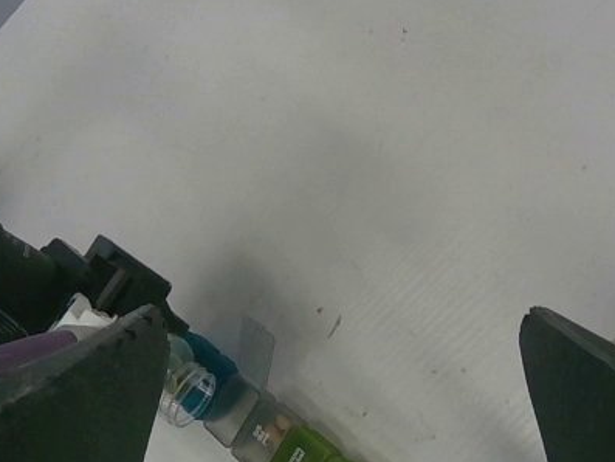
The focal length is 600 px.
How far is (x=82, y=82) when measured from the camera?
616mm

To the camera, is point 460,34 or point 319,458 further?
point 460,34

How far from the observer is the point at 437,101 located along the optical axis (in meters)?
0.395

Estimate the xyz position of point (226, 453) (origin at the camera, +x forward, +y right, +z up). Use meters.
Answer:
(0.381, -0.051, -0.141)

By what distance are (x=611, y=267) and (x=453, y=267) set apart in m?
0.086

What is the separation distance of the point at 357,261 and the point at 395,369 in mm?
75

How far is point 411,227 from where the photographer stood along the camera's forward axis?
372 millimetres

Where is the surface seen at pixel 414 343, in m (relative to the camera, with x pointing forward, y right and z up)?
(0.344, 0.062, -0.065)

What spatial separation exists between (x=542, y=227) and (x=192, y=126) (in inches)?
11.84

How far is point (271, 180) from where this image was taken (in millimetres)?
443

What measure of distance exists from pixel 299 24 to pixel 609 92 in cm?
25.0

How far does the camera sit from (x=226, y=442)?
36.0 cm

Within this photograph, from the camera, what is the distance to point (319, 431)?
1.162ft

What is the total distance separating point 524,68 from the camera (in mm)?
371

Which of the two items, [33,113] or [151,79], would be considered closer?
[151,79]

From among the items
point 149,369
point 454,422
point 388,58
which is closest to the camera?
point 149,369

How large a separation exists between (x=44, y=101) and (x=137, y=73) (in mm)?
130

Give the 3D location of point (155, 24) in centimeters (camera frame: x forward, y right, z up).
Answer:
(59.0, -14.4, 19.7)

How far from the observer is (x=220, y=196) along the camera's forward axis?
0.464m

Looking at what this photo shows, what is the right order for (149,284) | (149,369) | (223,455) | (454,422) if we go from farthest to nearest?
(223,455), (454,422), (149,284), (149,369)

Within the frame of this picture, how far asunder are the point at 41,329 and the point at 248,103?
265mm

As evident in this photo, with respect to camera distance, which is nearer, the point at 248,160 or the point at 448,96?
the point at 448,96

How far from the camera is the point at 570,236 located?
1.050 ft
